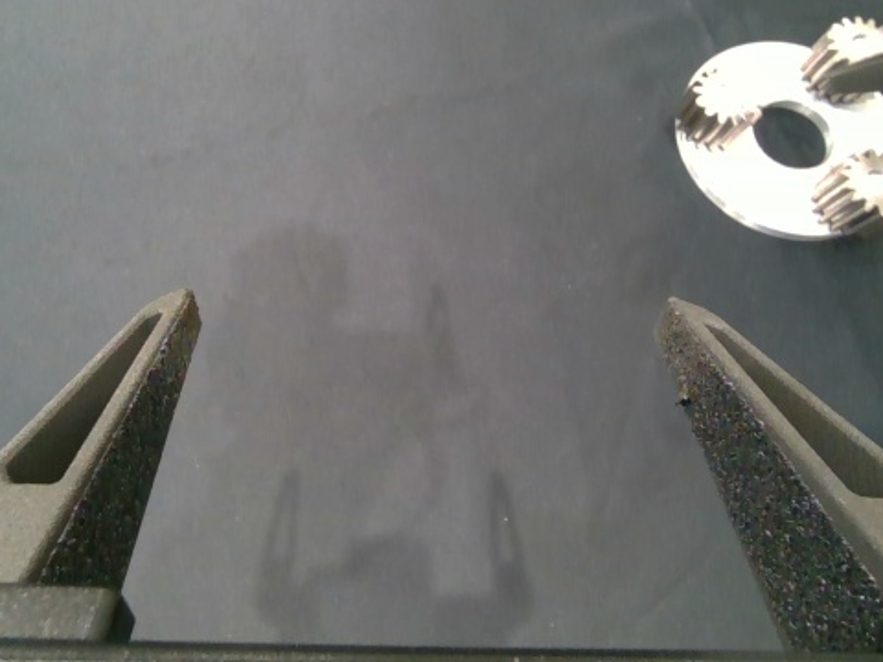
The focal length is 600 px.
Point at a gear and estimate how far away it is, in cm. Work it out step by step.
Pixel: (867, 192)
Endpoints: (853, 155), (875, 220)
Apparent size = √((875 - 853)² + (220 - 155)²) = 69 px
Real size ≈ 3.7 cm
Depth = focal length × real size / apparent size = 600 × 3.7 / 69 = 32.2 cm
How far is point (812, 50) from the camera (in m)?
0.368
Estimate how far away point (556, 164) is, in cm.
35.2
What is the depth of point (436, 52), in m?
0.374
